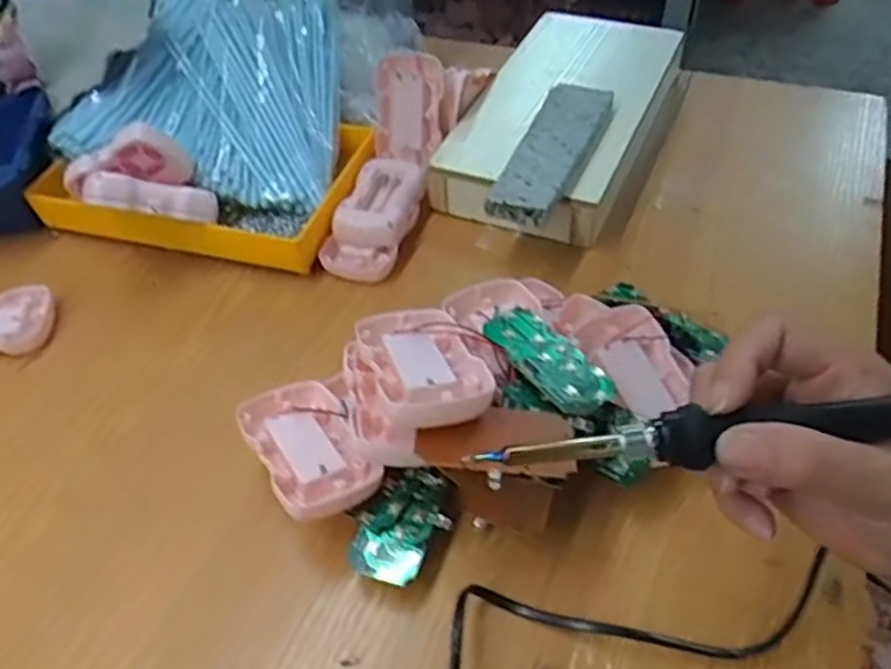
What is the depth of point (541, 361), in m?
0.360
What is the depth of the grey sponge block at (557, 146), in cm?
50.4
